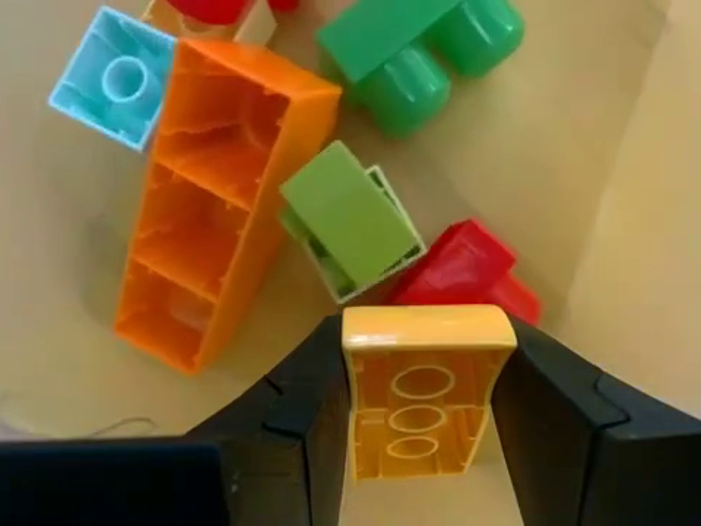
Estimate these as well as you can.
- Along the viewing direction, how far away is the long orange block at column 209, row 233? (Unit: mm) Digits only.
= 146
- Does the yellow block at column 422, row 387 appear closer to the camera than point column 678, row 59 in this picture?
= yes
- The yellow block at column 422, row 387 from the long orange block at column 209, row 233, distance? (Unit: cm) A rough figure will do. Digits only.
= 8
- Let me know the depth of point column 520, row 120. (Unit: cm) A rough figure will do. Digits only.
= 17
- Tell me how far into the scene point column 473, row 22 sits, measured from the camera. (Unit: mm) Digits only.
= 146
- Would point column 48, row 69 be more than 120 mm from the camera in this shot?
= yes
